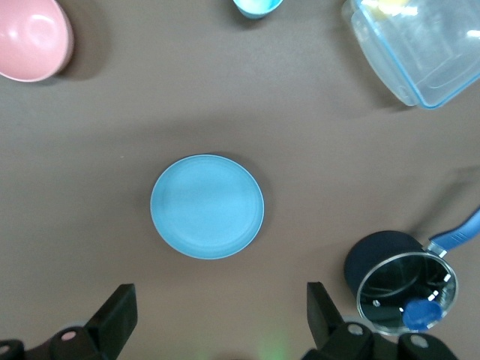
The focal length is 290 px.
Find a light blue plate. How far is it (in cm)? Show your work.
Position in the image: (207, 200)
Endpoints: (151, 207), (263, 207)
Size in the image = 263 − 151 = 112 px
True size ≈ 20.5 cm
Depth = focal length × true size / size in the image = 290 × 20.5 / 112 = 53.1 cm
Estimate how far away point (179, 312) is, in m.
0.614
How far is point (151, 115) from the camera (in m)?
0.484
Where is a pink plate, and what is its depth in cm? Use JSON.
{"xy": [35, 28], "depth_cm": 43.4}
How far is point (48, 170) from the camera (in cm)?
51.5
